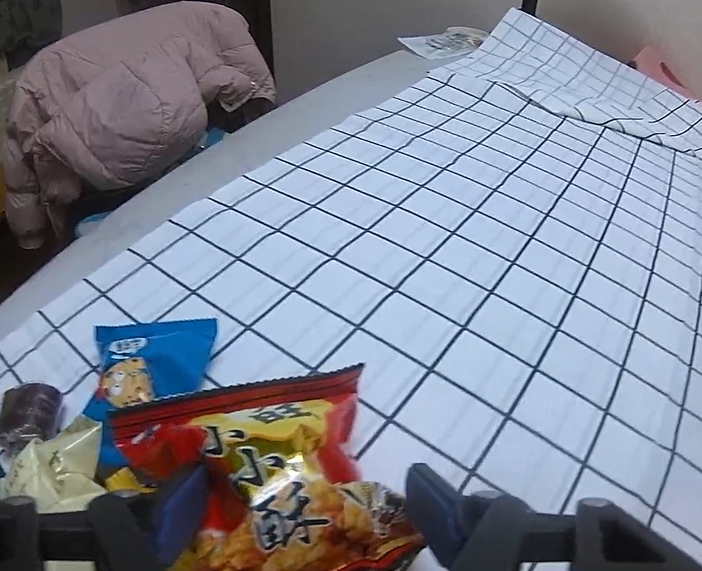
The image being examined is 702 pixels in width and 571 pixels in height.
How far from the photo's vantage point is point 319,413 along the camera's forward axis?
15.1 centimetres

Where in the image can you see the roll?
[30,413]

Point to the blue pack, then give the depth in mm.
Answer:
(151, 363), 210 mm

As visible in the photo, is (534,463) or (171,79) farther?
(171,79)

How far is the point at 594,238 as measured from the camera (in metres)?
0.355

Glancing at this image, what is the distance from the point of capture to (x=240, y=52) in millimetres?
931

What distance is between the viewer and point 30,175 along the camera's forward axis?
0.877 m

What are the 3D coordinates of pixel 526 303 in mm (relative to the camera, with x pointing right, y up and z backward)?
(110, -9, -297)

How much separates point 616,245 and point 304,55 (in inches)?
39.83

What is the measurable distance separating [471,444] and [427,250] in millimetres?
145

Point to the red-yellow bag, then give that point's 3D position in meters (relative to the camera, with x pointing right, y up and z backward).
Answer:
(280, 490), at (-0.019, -0.055, -0.125)

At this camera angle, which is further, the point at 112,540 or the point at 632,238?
the point at 632,238

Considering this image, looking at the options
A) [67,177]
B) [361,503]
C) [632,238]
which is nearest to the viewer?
[361,503]

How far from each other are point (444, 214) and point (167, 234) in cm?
20.1

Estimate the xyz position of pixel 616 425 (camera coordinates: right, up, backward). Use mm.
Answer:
(146, -70, -233)

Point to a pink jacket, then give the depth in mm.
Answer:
[121, 99], 777 mm

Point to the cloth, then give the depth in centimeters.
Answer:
(551, 252), 33.8 centimeters

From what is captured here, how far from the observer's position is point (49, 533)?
0.223 feet

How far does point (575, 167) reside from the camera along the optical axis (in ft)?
1.453

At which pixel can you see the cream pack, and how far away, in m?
(55, 470), 0.157 m

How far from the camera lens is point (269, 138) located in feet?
1.464

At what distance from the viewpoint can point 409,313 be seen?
0.285 metres

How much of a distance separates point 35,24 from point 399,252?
181.6 centimetres
